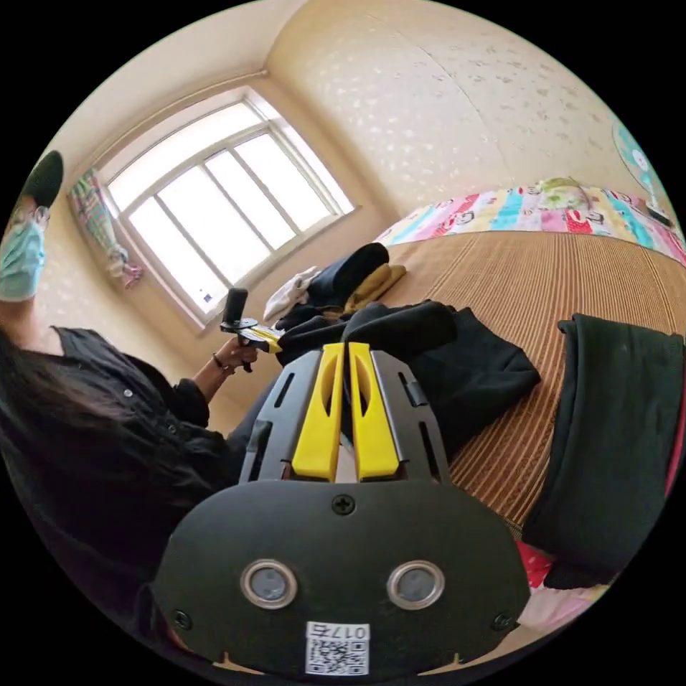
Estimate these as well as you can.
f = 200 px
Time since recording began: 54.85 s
what depth is the bamboo mat near (515, 285) at
In cm, please. Answer: About 40.0 cm.
Please tell me the depth of pixel (328, 184) as seen from the camera. In cm, please. Answer: About 169.7 cm.
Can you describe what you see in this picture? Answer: A person in a cap and face mask holds a gripper beside a bed with a brown striped mat and dark clothes on it, in a room with a bright window.
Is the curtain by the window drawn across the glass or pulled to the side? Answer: The curtain is pulled to the side.
Give the depth of pixel (511, 261) relative to the camera. In cm, please. Answer: About 46.1 cm.
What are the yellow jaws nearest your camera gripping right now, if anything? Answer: Nothing clearly visible
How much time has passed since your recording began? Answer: 54.85 seconds have passed since the recording began.
Can you estimate how far pixel (328, 184) is from the bamboo mat near (515, 285), in cm? Answer: About 204.1 cm.
